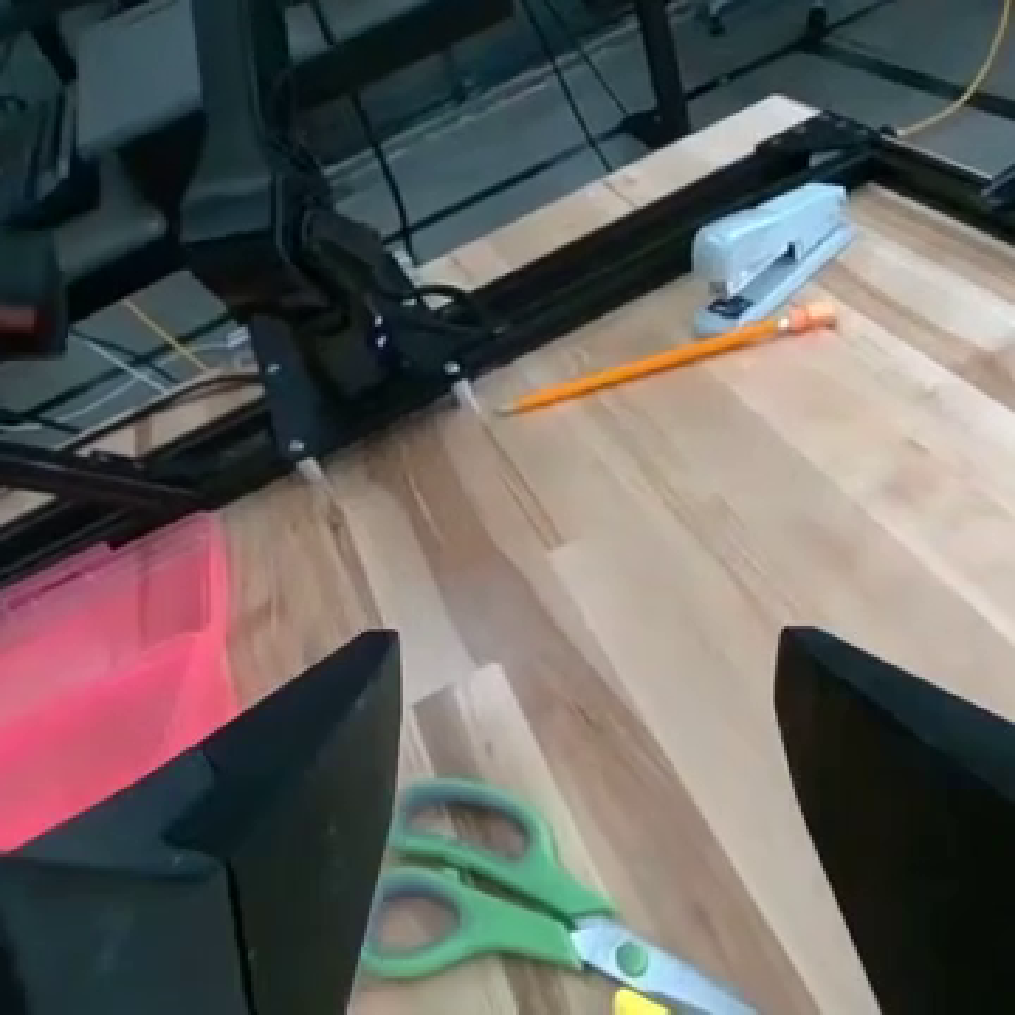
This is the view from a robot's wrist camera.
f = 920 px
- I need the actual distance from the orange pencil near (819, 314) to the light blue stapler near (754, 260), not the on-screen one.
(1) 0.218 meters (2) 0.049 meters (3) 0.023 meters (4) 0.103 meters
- (2)
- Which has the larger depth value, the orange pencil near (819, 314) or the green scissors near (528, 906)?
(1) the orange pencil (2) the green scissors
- (1)
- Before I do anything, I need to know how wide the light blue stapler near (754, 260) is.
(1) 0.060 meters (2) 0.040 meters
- (1)
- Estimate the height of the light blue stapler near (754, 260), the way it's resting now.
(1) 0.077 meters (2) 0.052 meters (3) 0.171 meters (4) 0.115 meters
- (2)
